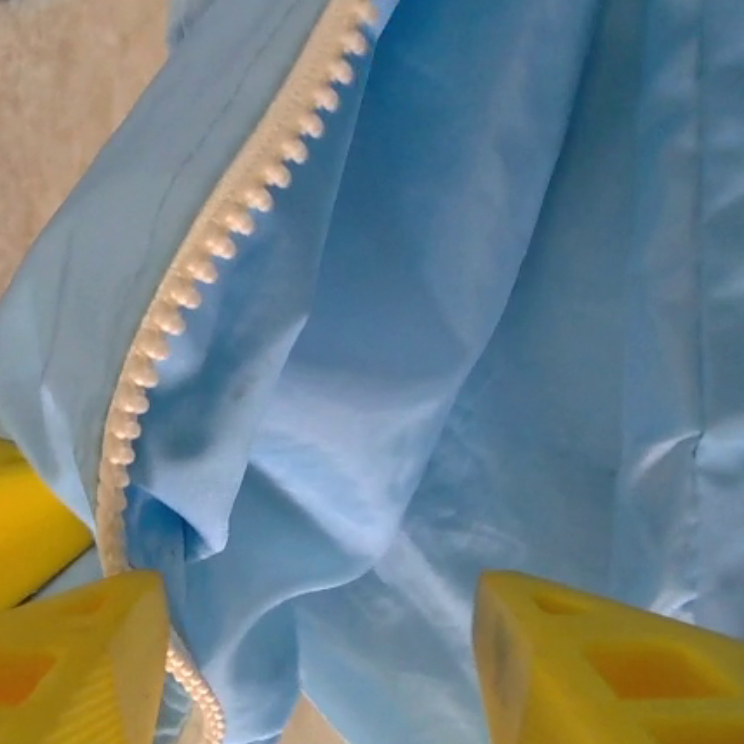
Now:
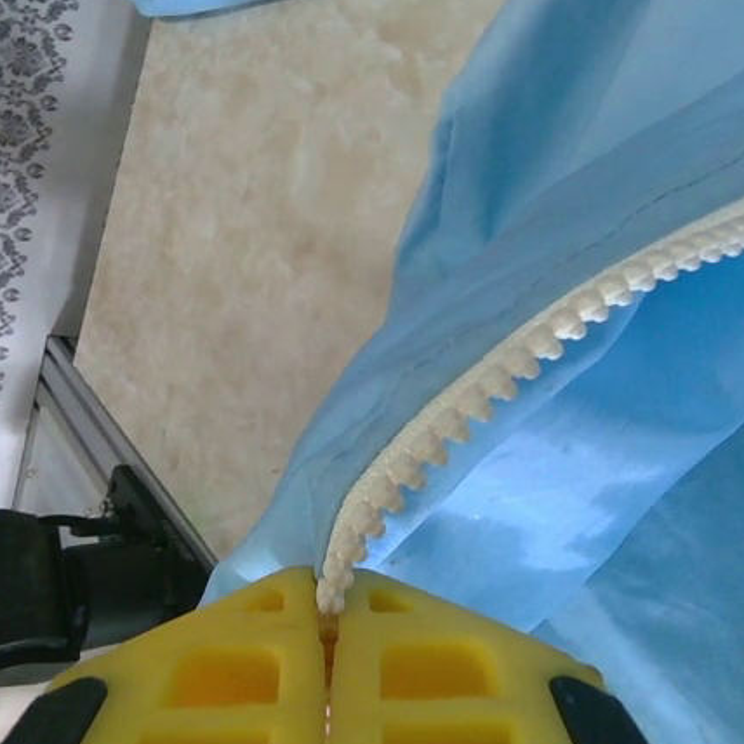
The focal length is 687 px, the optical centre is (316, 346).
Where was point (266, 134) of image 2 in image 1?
[89, 99]
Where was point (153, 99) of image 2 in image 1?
[1, 87]
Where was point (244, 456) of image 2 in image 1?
hidden
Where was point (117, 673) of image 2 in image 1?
on the gripper
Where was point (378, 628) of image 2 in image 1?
on the gripper
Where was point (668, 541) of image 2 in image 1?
[464, 462]
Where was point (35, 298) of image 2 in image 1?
out of view
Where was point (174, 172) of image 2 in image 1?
[25, 159]
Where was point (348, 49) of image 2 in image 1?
out of view
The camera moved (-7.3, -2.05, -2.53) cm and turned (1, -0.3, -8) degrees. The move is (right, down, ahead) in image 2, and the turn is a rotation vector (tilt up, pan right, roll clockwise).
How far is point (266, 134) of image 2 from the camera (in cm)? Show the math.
In image 1: (89, 99)
Lens distortion: small
Without the rotation = (89, 99) rotated by (-1, 0.3, 8) degrees = (130, 84)
Shift in x = 130 - 266 = -136 px
Pixels from centre = 130 - 316 = -186 px
Depth = (focal length * move right - pixels from centre * move ahead) / shift = (687 * (-7.3) - (-186) * (-2.53)) / (-136) = (-5015.1 - 470.58) / (-136) = -5485.68 / (-136) = 40.3 cm
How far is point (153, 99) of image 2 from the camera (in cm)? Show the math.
In image 1: (1, 87)
Lens distortion: small
Without the rotation = (1, 87) rotated by (-1, 0.3, 8) degrees = (45, 61)
Shift in x = 45 - 153 = -108 px
Pixels from centre = 45 - 316 = -271 px
Depth = (focal length * move right - pixels from centre * move ahead) / shift = (687 * (-7.3) - (-271) * (-2.53)) / (-108) = (-5015.1 - 685.63) / (-108) = -5700.73 / (-108) = 52.8 cm
